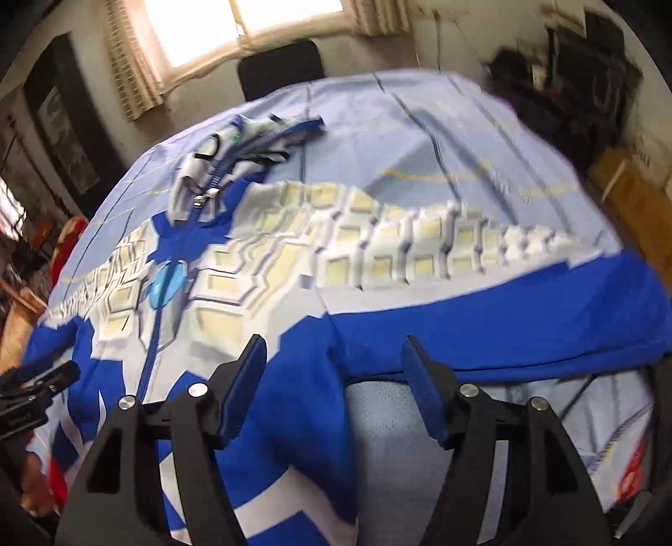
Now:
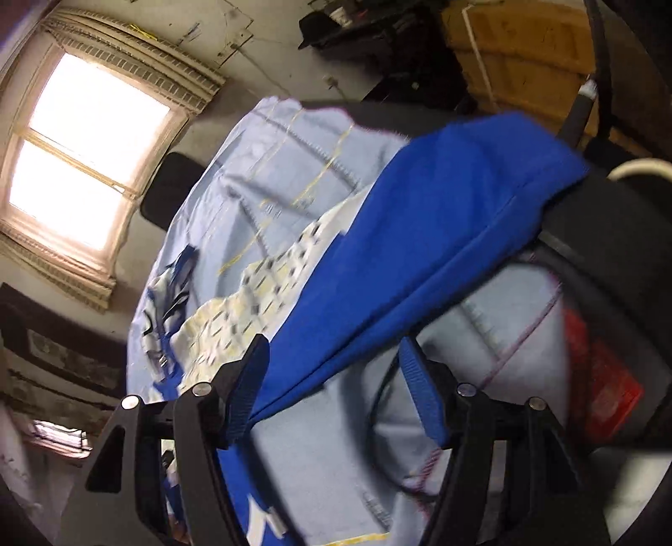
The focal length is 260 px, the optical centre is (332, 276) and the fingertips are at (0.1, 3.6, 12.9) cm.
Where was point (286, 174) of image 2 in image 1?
[495, 158]
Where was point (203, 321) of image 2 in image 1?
[321, 201]
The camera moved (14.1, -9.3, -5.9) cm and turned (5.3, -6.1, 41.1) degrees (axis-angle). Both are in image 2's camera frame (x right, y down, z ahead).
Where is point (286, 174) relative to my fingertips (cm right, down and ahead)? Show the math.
In image 1: (495, 158)
Lens distortion: too large to triangulate
Depth by eye: about 29.8 cm
Right of the camera: about -5.7 cm
Down from the camera: about -12.6 cm
Offset = (right, down, depth) - fingertips = (-5.7, -12.6, 29.8) - (0.1, 3.6, 12.9) = (-5.8, -16.2, 16.9) cm
Would the fingertips close on that exact spot? no
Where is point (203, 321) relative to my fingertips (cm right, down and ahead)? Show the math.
In image 1: (321, 201)
Lens distortion: too large to triangulate
Depth by eye: about 29.3 cm
Right of the camera: about -16.2 cm
Down from the camera: about 5.7 cm
Offset = (right, down, depth) - fingertips = (-16.2, 5.7, 29.3) - (0.1, 3.6, 12.9) = (-16.3, 2.1, 16.4) cm
Would the fingertips close on that exact spot? no
